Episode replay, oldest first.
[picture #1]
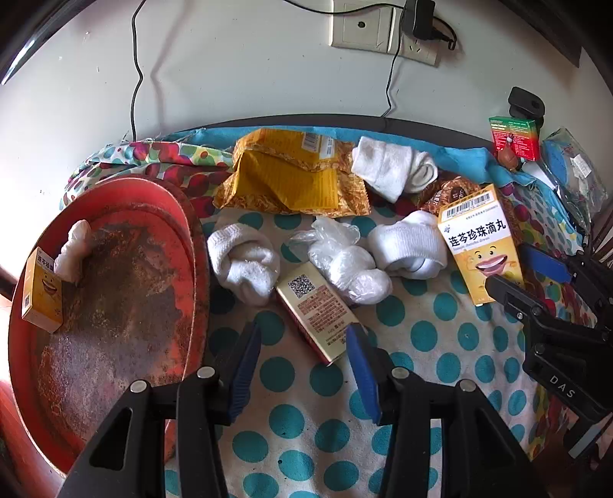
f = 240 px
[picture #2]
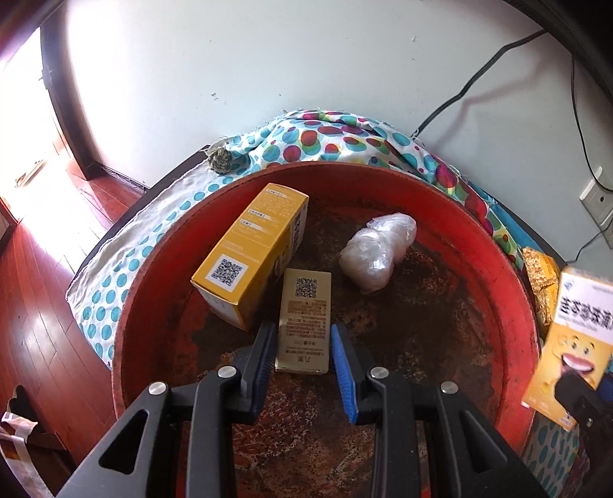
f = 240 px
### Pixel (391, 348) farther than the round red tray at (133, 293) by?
My estimate is 1.5 inches.

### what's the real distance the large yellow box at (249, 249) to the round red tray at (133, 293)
About 3.1 inches.

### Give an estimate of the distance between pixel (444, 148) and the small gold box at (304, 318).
Estimated: 13.4 inches.

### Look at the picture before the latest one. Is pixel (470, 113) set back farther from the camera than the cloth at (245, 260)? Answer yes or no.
Yes.

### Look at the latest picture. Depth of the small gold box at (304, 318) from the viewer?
The depth is 5.1 inches.

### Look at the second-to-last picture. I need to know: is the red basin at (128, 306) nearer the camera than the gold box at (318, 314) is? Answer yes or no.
No.

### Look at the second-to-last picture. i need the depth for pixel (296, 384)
I'd estimate 5.4 inches.

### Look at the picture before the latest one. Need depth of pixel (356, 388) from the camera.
It's roughly 5.5 inches from the lens.

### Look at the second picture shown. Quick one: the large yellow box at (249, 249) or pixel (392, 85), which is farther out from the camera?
Pixel (392, 85).

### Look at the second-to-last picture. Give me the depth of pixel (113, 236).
It's roughly 7.9 inches from the lens.

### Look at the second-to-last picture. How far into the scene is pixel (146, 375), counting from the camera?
I'd say 5.4 inches.

